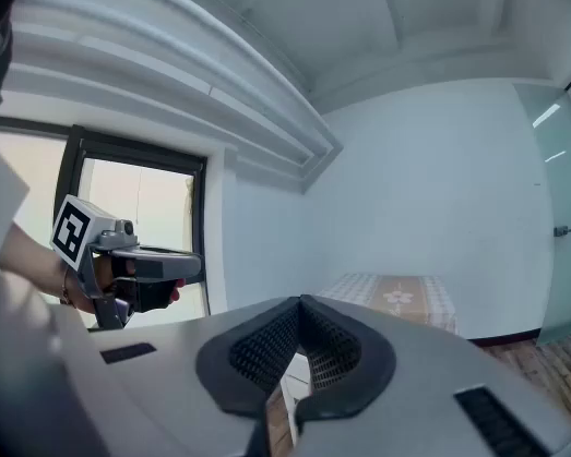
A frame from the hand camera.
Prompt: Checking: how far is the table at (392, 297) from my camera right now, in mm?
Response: 836 millimeters

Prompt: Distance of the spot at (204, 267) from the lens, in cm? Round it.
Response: 116 centimeters

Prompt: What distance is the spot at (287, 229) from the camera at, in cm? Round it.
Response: 159 centimeters

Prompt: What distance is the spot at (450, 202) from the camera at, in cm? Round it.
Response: 95 centimeters

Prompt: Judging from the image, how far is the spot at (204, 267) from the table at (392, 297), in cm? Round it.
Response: 127 centimeters

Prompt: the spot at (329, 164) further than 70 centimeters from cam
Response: Yep

